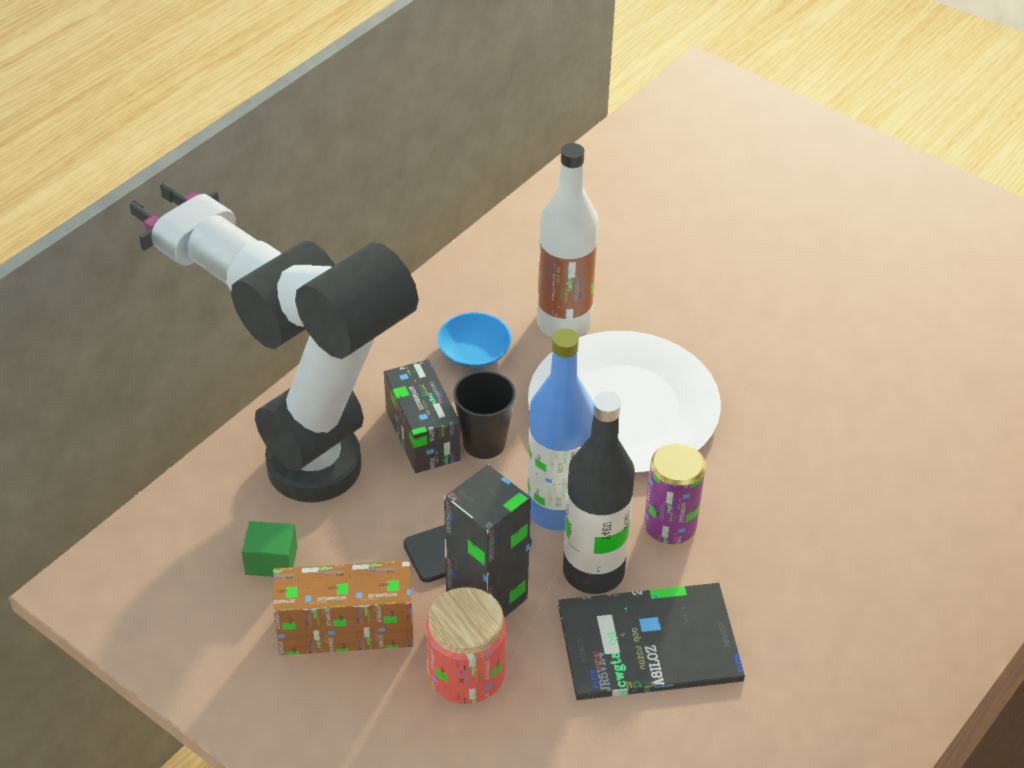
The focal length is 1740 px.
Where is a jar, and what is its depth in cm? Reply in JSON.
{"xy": [466, 645], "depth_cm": 190.6}
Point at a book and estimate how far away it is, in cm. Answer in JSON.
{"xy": [649, 641], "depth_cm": 203.5}
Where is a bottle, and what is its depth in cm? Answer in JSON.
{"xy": [599, 504], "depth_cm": 197.2}
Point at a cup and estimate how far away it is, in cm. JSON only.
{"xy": [484, 412], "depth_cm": 225.6}
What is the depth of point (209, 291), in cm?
240.4
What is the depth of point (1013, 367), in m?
2.366
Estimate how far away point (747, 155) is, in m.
2.668
